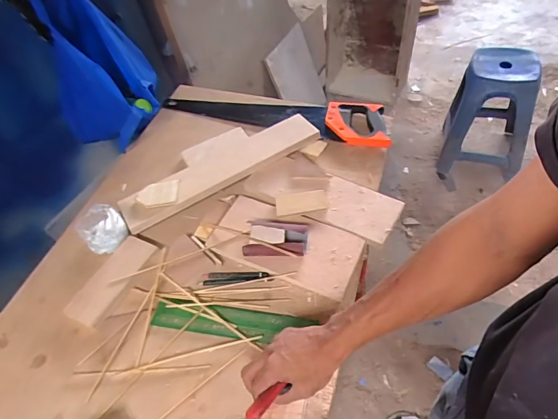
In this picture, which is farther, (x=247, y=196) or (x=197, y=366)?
(x=247, y=196)

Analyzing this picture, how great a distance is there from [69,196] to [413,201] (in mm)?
1286

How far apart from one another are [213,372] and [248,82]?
1359mm

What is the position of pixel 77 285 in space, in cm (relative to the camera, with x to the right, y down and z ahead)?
(-32.2, 12.3, 66.3)

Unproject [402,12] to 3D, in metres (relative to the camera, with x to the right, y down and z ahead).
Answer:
(0.640, -1.018, 1.982)

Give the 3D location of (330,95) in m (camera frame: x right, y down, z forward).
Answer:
(0.289, -0.632, 2.163)

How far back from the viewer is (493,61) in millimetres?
1477

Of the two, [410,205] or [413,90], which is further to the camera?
[413,90]

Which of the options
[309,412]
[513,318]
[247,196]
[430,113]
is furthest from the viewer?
[430,113]

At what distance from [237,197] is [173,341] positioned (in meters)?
0.270

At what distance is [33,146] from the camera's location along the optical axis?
0.924 metres

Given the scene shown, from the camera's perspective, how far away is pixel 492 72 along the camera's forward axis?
1.440 m

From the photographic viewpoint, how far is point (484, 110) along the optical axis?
1.810 meters

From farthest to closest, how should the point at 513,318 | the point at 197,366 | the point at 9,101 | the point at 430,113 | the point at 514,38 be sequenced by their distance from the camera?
the point at 514,38 → the point at 430,113 → the point at 9,101 → the point at 197,366 → the point at 513,318

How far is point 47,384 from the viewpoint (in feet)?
1.870

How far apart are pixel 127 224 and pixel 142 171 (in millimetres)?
142

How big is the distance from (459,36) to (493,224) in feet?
8.577

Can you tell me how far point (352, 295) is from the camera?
611mm

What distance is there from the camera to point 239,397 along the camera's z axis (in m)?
0.536

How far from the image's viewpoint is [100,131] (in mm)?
930

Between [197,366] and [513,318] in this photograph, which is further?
[197,366]

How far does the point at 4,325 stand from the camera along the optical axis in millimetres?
634

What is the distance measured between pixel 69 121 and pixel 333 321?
2.503ft
